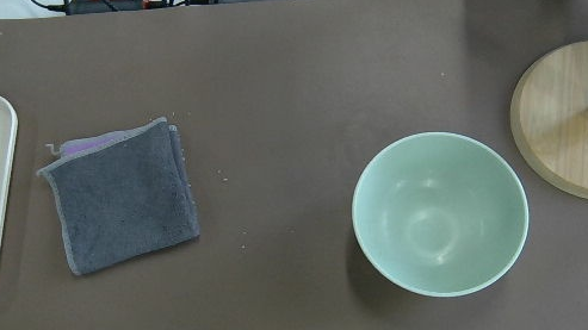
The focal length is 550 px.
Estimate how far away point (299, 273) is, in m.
0.489
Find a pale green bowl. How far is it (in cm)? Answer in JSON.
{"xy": [441, 218], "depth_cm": 47.5}
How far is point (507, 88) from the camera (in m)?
0.510
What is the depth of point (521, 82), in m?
0.503
